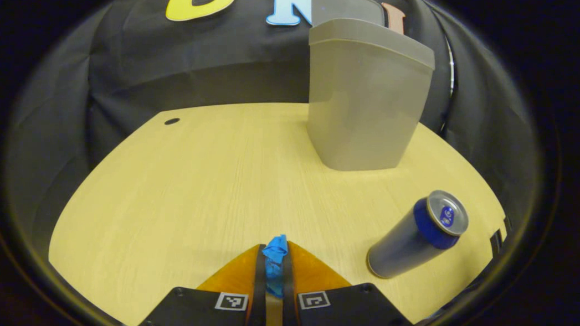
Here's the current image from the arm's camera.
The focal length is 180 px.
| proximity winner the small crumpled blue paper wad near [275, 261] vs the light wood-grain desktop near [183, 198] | the small crumpled blue paper wad |
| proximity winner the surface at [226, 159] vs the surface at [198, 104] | the surface at [226, 159] |
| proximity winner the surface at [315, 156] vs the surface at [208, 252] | the surface at [208, 252] |
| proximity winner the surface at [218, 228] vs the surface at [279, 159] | the surface at [218, 228] |
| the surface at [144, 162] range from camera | 31 cm |
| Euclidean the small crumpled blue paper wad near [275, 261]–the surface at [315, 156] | 27 cm |
